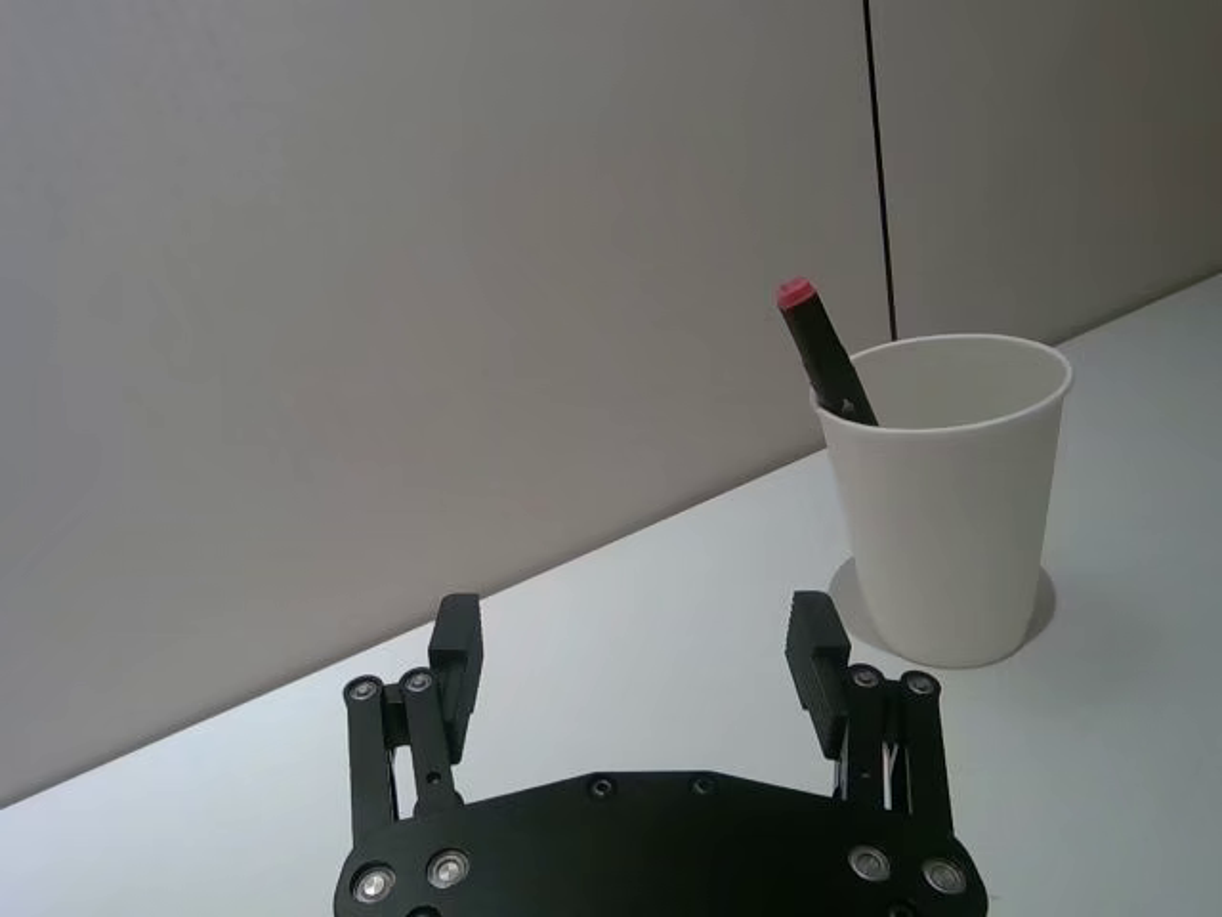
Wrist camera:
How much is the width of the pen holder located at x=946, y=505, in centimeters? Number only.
7.3

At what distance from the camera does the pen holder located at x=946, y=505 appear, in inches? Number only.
9.9

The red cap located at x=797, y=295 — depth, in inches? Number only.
10.0

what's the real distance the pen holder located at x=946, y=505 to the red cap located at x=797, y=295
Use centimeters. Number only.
8.7

